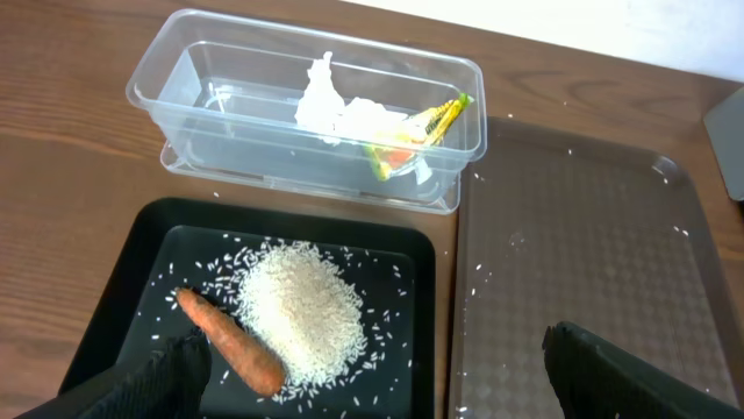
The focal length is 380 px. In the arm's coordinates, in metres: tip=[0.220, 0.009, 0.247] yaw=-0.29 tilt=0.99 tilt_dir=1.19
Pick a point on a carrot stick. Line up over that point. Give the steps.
Carrot stick: at (249, 359)
Where the gripper would land: (328, 402)
Offset right in the picture ~ -0.066 m
Offset up in the picture ~ 0.028 m
Picture right, in the arm's axes = (cos(yaw), sin(yaw)) = (cos(-0.29), sin(-0.29)) = (0.958, -0.286)
Picture up, in the arm's axes = (-sin(yaw), cos(yaw)) = (0.286, 0.958)
Move = offset right * picture right + offset up * picture up = -0.066 * (0.958, -0.286) + 0.028 * (0.286, 0.958) = (-0.055, 0.046) m
Target = tip + move = (0.220, 0.009) + (-0.055, 0.046) = (0.165, 0.055) m
Distance to move = sqrt((-0.055)**2 + 0.046**2) = 0.072 m
Lined up before moving (within 0.02 m)? 0.072 >= 0.02, so no
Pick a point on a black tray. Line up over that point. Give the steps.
Black tray: at (181, 227)
Where the gripper would land: (328, 402)
Offset right in the picture ~ -0.156 m
Offset up in the picture ~ 0.152 m
Picture right, in the arm's axes = (cos(yaw), sin(yaw)) = (cos(-0.29), sin(-0.29)) = (0.958, -0.286)
Picture up, in the arm's axes = (-sin(yaw), cos(yaw)) = (0.286, 0.958)
Move = offset right * picture right + offset up * picture up = -0.156 * (0.958, -0.286) + 0.152 * (0.286, 0.958) = (-0.106, 0.190) m
Target = tip + move = (0.220, 0.009) + (-0.106, 0.190) = (0.114, 0.199) m
Distance to move = sqrt((-0.106)**2 + 0.190**2) = 0.218 m
Lined up before moving (within 0.02 m)? 0.218 >= 0.02, so no
